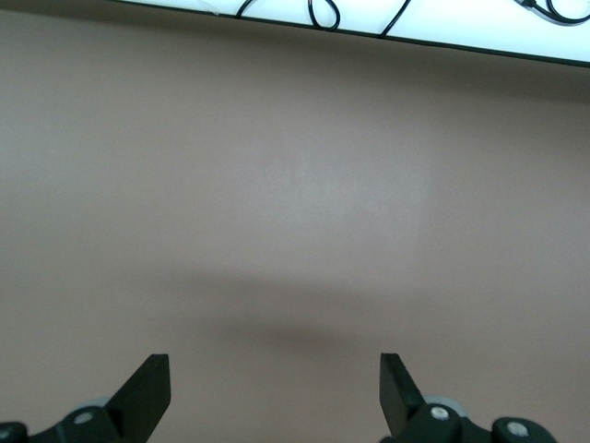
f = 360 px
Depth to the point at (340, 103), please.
51.8 centimetres.
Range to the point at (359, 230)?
51.7 centimetres.
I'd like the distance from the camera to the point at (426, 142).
51.6 centimetres.
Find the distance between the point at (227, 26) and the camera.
52.2 centimetres.
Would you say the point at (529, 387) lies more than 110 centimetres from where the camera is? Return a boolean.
False
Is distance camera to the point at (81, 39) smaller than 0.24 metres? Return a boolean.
False
